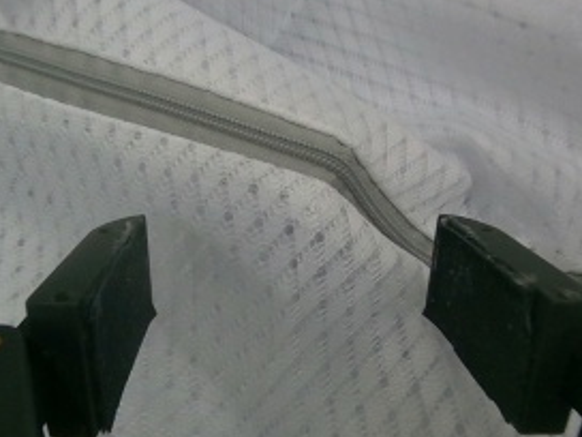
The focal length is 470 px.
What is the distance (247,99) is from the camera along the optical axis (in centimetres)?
13.8

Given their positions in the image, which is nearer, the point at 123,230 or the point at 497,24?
the point at 123,230

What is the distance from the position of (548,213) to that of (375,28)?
88 mm

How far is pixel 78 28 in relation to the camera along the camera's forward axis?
146 millimetres

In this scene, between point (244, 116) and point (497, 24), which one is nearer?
point (244, 116)

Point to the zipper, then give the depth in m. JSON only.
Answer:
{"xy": [165, 97], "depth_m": 0.140}

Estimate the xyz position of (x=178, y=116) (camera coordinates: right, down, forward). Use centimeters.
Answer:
(-3.4, -3.0, 13.8)

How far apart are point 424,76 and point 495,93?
2.4 cm

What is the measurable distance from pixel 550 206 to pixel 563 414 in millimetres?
80

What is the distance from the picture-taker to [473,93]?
167 mm

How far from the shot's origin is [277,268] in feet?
0.405

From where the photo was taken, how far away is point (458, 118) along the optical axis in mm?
165

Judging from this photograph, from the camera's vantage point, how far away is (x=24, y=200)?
154mm

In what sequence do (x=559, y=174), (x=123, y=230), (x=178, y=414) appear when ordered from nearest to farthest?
(x=123, y=230), (x=178, y=414), (x=559, y=174)

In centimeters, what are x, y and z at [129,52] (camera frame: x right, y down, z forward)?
(-5.1, -5.2, 14.5)

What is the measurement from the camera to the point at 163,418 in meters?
0.116

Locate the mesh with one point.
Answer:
[294,258]

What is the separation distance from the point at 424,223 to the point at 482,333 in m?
0.056

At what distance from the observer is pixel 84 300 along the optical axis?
0.066m
